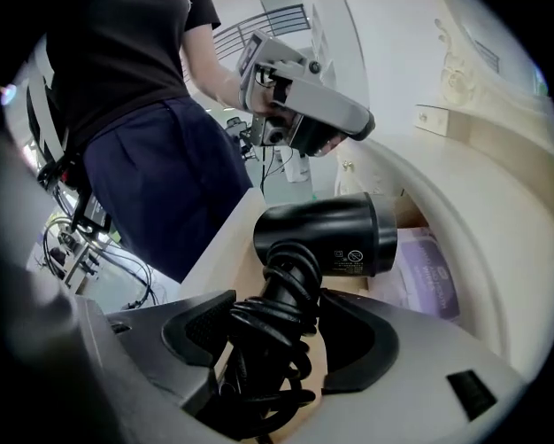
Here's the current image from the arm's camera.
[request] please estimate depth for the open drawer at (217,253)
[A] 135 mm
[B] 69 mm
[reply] [A]
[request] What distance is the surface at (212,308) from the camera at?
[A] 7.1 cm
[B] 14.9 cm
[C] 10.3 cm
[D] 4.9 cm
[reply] [A]
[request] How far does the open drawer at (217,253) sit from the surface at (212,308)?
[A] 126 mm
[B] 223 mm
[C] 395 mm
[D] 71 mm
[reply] [D]
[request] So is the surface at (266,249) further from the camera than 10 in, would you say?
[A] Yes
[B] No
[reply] [B]
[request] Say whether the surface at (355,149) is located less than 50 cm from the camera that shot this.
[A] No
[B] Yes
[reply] [B]
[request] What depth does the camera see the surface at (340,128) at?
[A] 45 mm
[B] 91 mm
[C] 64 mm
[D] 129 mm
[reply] [B]
